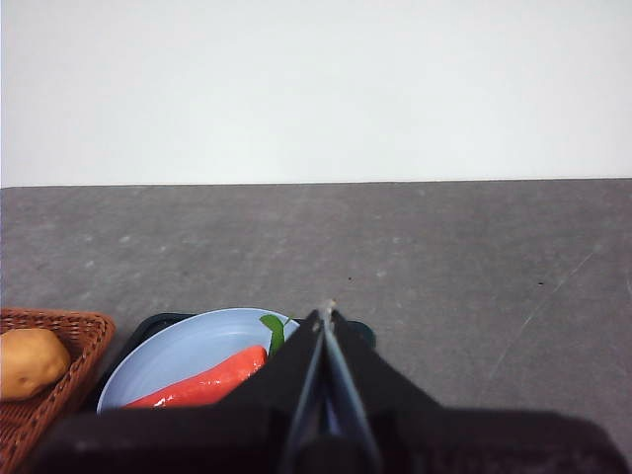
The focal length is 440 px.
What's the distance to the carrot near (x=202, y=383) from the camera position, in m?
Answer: about 0.394 meters
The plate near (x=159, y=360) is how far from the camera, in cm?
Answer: about 45.0 centimeters
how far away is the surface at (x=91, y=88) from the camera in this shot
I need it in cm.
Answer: about 78.1 centimeters
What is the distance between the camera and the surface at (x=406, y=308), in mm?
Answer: about 511 millimeters
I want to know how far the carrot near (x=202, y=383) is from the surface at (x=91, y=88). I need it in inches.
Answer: about 24.6 inches
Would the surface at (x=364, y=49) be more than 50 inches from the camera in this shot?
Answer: no
